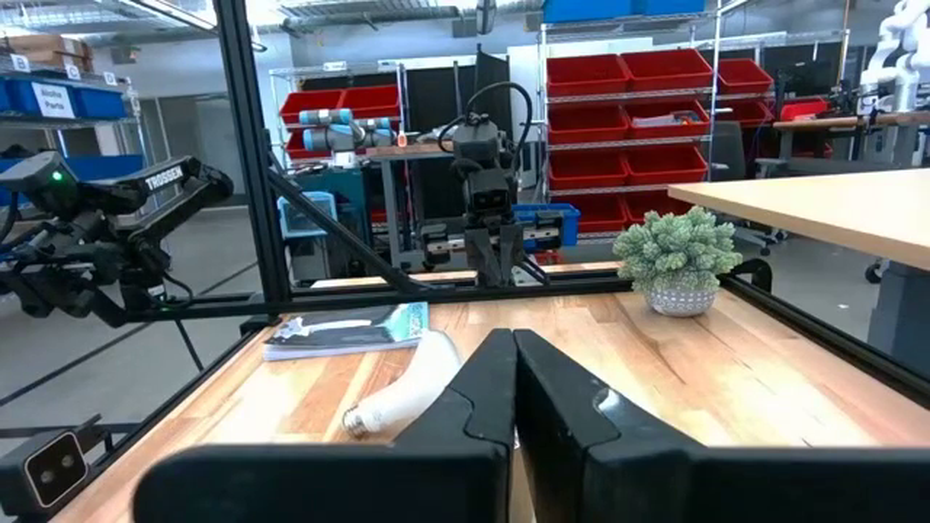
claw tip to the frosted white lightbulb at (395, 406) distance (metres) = 0.329
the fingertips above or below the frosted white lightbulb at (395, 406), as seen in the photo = above
